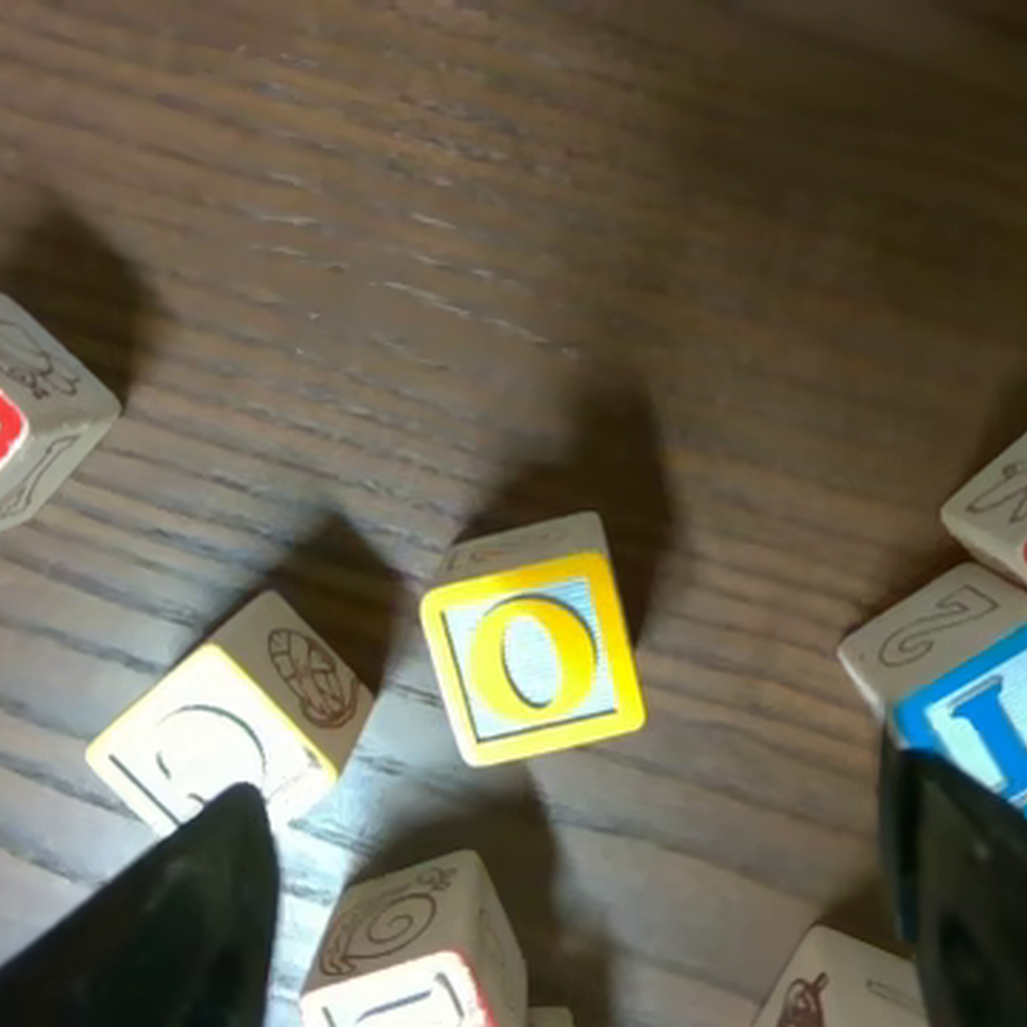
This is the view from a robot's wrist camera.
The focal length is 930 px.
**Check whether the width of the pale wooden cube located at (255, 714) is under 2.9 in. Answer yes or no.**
Yes.

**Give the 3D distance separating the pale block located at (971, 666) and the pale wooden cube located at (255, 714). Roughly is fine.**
Approx. 4 in.

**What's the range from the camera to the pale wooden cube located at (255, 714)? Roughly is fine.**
Approx. 6 in.

